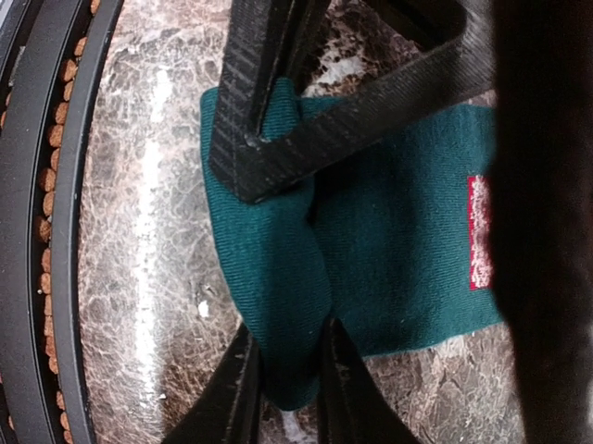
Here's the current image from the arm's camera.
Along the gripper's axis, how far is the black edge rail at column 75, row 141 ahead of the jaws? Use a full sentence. In the gripper's forward direction, the gap from the tips to the black edge rail at column 75, row 141 measures 3.5 cm.
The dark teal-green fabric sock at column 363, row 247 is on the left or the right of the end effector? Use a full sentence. With respect to the fingers, the dark teal-green fabric sock at column 363, row 247 is located on the right.
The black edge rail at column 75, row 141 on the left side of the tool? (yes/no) yes
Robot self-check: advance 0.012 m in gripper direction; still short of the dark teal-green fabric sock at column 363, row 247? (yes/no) yes
